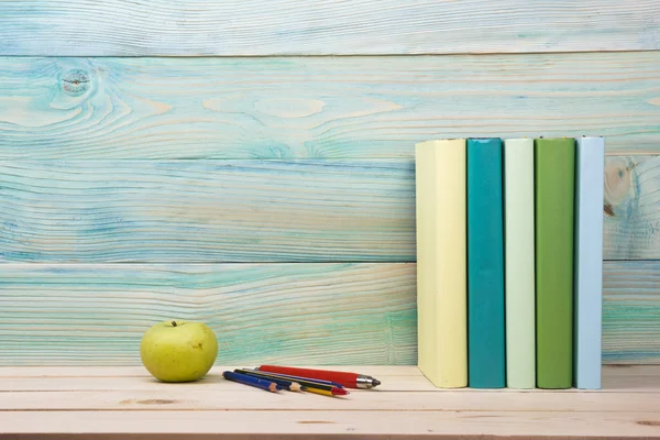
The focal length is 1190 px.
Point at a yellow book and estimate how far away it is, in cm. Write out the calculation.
Position in the image: (441, 262)
Opposite edges: (439, 141), (443, 387)
Apparent size = √((443 − 439)² + (387 − 141)²) = 246 px
True size ≈ 21.9 cm
Distance from the camera = focal length × true size / apparent size = 1190 × 21.9 / 246 = 105.9 cm
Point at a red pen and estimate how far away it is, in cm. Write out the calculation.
Position in the image: (326, 376)
Opposite edges: (260, 366), (380, 384)
Apparent size = √((380 − 260)² + (384 − 366)²) = 121 px
True size ≈ 10.8 cm
Distance from the camera = focal length × true size / apparent size = 1190 × 10.8 / 121 = 106.2 cm
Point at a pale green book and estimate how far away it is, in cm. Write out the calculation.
Position in the image: (519, 264)
Opposite edges: (517, 139), (521, 387)
Apparent size = √((521 − 517)² + (387 − 139)²) = 248 px
True size ≈ 21.9 cm
Distance from the camera = focal length × true size / apparent size = 1190 × 21.9 / 248 = 105.1 cm
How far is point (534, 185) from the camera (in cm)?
105.1
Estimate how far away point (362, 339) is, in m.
1.17
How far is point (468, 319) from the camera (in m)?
1.06
